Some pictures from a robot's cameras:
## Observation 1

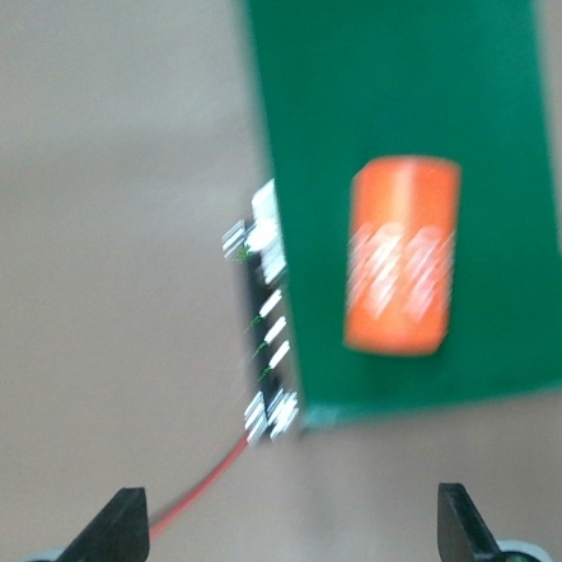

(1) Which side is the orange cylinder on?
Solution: right
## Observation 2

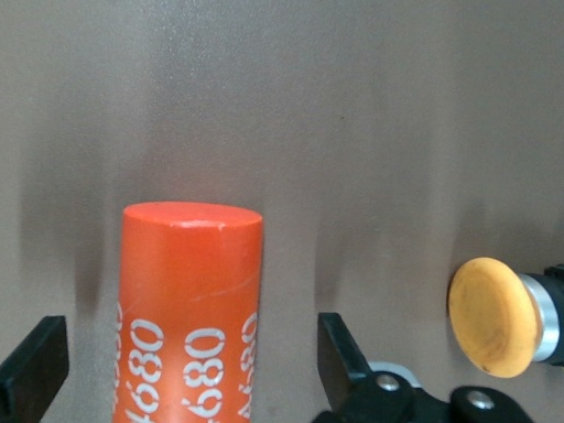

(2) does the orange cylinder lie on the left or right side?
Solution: left
